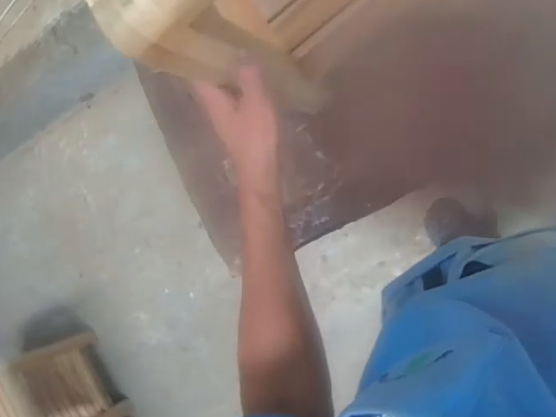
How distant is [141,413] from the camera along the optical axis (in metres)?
1.728

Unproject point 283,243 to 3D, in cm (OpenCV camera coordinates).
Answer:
(0.4, 3.1, 47.7)

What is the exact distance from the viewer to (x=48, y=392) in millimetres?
1838

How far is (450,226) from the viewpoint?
1.292 m

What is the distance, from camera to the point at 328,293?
146.4 centimetres

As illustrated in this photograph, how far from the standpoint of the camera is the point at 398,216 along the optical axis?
4.434 feet

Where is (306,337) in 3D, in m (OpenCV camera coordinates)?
(0.020, 0.113, 0.459)

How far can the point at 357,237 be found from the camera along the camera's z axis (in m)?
1.397

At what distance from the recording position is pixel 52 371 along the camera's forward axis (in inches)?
69.27

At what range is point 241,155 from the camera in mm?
470

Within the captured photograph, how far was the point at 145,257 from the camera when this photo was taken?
1.707 metres

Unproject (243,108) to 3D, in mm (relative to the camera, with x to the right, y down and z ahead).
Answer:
(-31, -86, 465)
